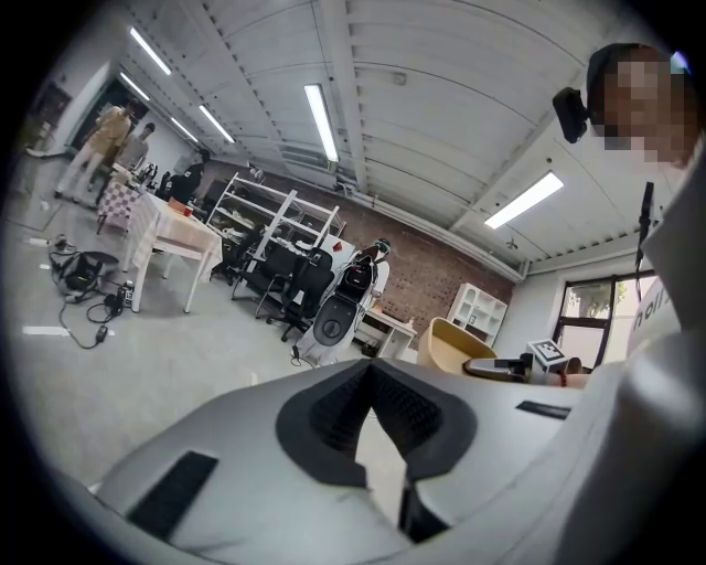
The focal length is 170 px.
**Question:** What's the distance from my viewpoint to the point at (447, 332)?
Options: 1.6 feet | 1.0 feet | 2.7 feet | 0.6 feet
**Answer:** 1.0 feet

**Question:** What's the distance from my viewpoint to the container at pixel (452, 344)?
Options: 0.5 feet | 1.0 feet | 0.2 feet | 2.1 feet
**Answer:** 1.0 feet

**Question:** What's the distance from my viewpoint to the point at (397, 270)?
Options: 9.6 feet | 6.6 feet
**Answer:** 9.6 feet

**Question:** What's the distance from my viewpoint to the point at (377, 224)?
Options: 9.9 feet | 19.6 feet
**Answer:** 9.9 feet

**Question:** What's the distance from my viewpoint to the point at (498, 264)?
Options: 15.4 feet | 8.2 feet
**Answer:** 8.2 feet

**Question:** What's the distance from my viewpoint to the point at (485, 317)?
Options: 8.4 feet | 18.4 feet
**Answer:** 8.4 feet

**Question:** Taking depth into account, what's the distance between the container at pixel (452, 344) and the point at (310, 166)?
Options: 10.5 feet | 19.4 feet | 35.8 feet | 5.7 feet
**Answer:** 10.5 feet

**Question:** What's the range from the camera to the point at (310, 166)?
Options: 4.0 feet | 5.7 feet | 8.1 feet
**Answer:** 8.1 feet

